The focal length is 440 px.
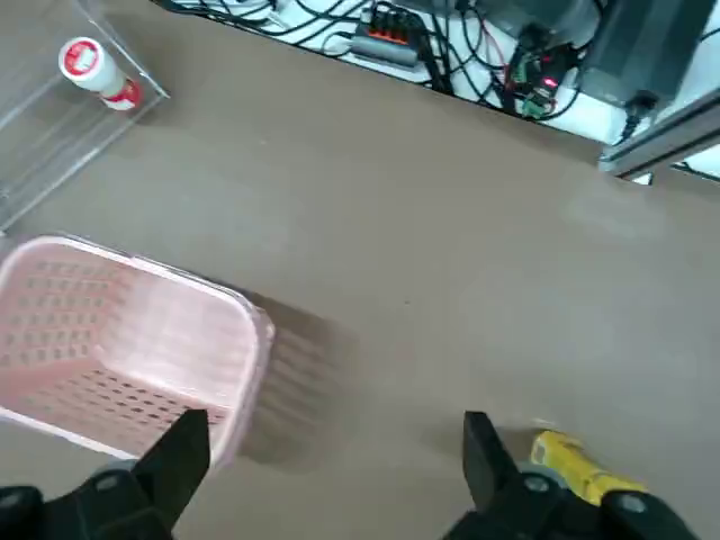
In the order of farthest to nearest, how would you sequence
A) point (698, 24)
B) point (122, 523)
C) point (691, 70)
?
1. point (691, 70)
2. point (698, 24)
3. point (122, 523)

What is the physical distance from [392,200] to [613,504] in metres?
0.547

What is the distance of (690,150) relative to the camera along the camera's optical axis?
46.9 cm

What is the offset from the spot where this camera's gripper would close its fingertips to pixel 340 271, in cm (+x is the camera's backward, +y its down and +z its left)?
(-45.5, -5.7, 2.2)

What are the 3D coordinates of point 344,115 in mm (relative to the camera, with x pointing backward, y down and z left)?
(-621, -229, 24)

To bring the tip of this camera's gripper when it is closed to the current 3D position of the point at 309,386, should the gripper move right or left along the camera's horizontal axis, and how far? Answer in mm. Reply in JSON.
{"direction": "left", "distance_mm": 63}

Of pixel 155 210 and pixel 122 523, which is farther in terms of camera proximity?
pixel 155 210

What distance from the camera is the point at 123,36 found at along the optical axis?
63.1 centimetres

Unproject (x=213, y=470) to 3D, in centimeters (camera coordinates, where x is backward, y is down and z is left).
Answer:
(-43.1, 19.3, 14.8)

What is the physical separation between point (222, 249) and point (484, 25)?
0.491 m

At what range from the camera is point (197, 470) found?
13.0cm

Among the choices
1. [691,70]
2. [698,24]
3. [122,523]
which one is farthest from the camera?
[691,70]

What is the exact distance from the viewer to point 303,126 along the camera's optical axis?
0.621 meters

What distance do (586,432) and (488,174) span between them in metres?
0.380

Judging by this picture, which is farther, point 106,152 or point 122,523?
point 106,152

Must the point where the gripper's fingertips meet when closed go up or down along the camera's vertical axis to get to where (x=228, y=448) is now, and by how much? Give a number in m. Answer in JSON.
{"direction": "down", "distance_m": 0.119}

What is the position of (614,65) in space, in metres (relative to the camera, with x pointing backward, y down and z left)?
(-0.566, -0.276, -0.331)

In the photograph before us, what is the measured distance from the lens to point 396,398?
0.601 metres

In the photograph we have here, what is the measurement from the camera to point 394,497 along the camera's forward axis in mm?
595

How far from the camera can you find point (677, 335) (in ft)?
1.956

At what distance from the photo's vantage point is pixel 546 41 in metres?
0.597

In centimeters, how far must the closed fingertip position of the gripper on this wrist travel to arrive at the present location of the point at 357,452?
48.2

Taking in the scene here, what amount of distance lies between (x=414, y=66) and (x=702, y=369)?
0.578 metres

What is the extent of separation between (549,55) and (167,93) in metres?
0.546

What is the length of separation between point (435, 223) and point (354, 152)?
0.152 m

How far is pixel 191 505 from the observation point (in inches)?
23.60
